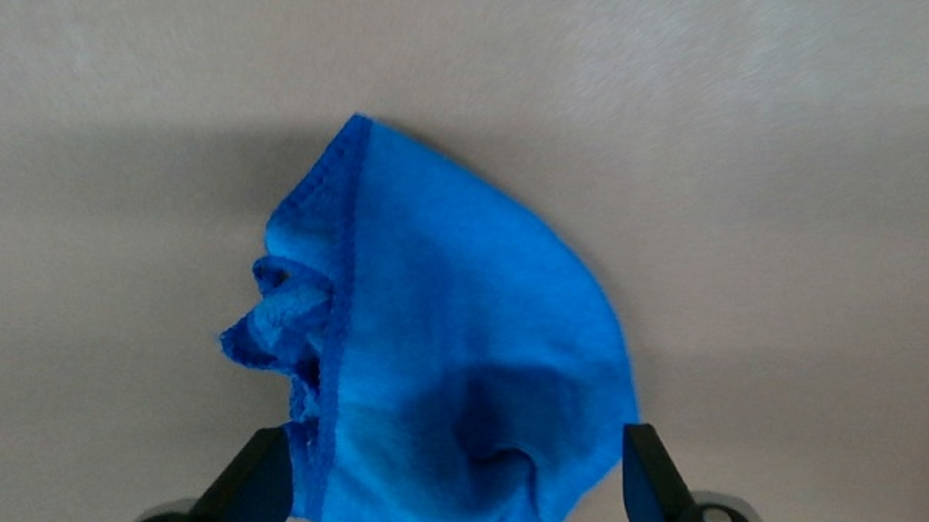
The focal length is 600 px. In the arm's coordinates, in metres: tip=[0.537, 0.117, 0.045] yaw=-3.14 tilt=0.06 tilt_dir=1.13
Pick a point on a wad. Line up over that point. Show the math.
Wad: pixel (446, 422)
Spot straight below the gripper: (462, 402)
Error right in the picture ≈ -0.004 m
Error up in the picture ≈ -0.005 m
Picture right, in the arm's axes = (cos(yaw), sin(yaw)) = (cos(-3.14), sin(-3.14)) = (-1.000, -0.002)
Picture up, in the arm's axes = (-sin(yaw), cos(yaw)) = (0.002, -1.000)
Move = error right * picture right + error up * picture up = -0.004 * (-1.000, -0.002) + (-0.005) * (0.002, -1.000) = (0.004, 0.005) m
Target = tip + move = (0.537, 0.117) + (0.004, 0.005) = (0.541, 0.122) m
Distance to move = sqrt(0.004^2 + 0.005^2) = 0.006 m
Already lined up (within 0.02 m)? 0.006 < 0.02, so yes
